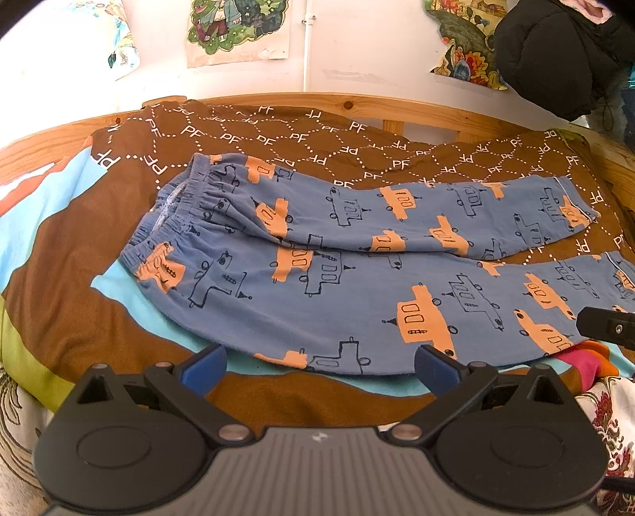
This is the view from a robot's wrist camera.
1. How much distance separates the camera from the spot at pixel (221, 277)? (Unit: centimetres)
Looks like 24.9 cm.
2. Find the brown patterned blanket. Give the pixel, then the depth in centimetres.
(278, 134), 49.1 cm
3. What's the z-distance of the spot at pixel (341, 289) from the camera? (Unit: centimetres)
Maybe 27.1 cm.
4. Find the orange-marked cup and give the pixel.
The camera can't see the orange-marked cup from here.
